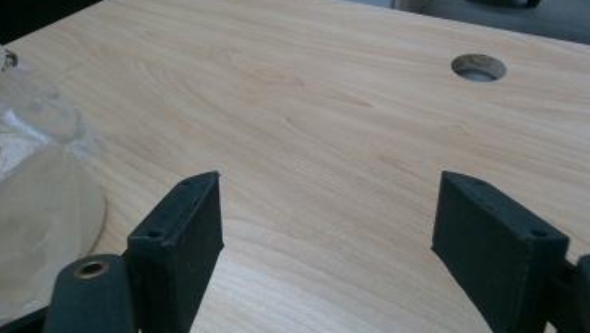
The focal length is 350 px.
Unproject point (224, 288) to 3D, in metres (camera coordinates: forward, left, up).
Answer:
(0.209, 0.042, -0.074)

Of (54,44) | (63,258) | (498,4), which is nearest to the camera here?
(63,258)

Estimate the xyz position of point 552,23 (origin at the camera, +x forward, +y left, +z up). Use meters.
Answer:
(1.471, -1.090, 0.609)

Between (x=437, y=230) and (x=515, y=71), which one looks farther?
(x=515, y=71)

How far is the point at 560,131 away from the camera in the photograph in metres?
0.265

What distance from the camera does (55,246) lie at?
0.191 meters

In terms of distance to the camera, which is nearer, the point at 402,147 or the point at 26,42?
the point at 402,147

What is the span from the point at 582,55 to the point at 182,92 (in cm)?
38.7

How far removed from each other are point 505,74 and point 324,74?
16.7 cm

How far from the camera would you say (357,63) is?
35.8 cm

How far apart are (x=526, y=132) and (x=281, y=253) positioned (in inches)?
8.28

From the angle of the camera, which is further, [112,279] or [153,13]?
[153,13]

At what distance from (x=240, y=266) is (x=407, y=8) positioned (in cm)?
161.3

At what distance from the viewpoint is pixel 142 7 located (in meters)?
0.521

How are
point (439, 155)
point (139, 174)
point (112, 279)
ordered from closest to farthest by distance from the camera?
1. point (112, 279)
2. point (439, 155)
3. point (139, 174)

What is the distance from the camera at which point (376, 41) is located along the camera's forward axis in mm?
386

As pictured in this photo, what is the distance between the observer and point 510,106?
0.952 ft

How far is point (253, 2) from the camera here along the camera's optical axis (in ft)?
1.609

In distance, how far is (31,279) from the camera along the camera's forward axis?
18.9 cm

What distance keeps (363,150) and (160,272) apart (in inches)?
8.79

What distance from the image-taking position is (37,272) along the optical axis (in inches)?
7.49

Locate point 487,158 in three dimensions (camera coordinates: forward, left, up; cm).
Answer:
(25.4, -14.1, 0.6)

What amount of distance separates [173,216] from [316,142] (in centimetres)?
21.5
